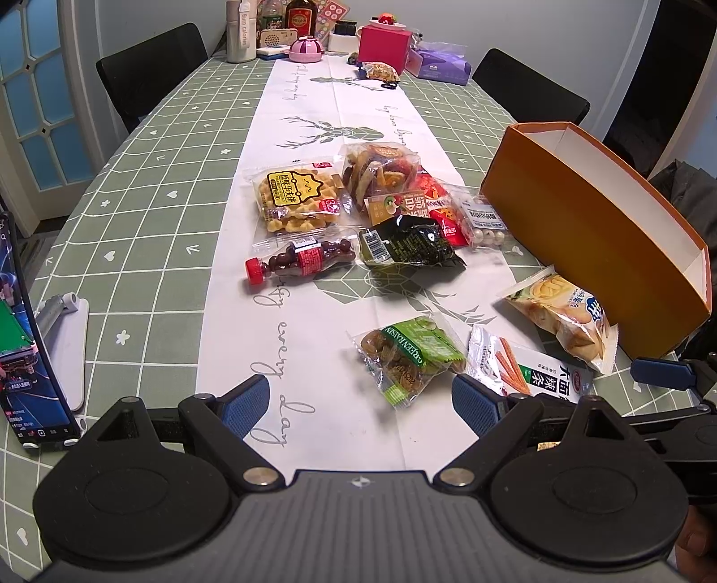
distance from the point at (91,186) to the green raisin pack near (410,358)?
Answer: 46.5 cm
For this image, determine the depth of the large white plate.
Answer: I can't see the large white plate here.
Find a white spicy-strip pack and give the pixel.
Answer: (529,369)
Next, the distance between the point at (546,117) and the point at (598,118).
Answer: 84.7 cm
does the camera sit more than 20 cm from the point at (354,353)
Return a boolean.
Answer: True
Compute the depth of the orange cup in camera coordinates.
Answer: This image doesn't seem to have an orange cup in it.
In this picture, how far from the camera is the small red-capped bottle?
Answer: 26.8 cm
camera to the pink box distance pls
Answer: 64.3 cm
